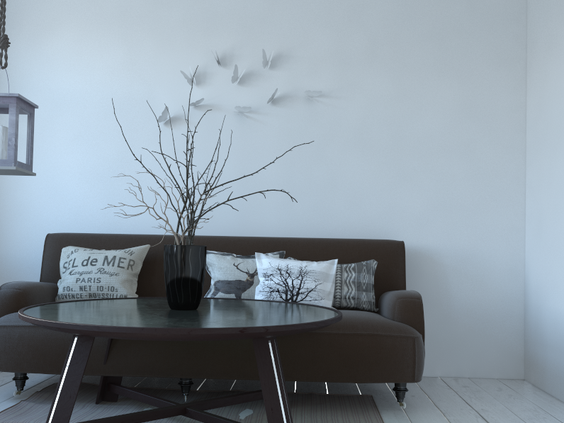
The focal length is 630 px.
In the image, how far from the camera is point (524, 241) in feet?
12.7

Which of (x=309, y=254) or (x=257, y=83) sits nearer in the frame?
(x=309, y=254)

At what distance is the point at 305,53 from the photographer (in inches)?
157

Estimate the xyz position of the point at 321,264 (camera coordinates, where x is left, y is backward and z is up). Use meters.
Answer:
(-0.21, -3.39, -0.29)

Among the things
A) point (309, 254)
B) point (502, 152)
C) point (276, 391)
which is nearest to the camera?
point (276, 391)

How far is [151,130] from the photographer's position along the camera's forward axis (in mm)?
3992

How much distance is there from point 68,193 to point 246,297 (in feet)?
4.67

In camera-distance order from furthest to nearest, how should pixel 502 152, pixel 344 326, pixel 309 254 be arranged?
pixel 502 152, pixel 309 254, pixel 344 326

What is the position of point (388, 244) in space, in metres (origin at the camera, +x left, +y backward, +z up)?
(-0.62, -3.67, -0.20)

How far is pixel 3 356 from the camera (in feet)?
9.76

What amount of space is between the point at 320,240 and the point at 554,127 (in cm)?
144

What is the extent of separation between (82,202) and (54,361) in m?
1.31

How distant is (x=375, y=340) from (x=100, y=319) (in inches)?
51.1

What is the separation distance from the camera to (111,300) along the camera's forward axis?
302 centimetres

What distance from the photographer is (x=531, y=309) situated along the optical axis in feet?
12.2

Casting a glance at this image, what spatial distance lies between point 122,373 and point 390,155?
2064 millimetres

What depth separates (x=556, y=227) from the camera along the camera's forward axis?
3.39 metres

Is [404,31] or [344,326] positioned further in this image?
[404,31]

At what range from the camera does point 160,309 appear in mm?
2590

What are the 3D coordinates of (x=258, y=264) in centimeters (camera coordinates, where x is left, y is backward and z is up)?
(13, -341, -29)

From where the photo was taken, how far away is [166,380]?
3578 mm

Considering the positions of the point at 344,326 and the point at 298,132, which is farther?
the point at 298,132

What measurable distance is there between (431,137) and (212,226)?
1.47 m
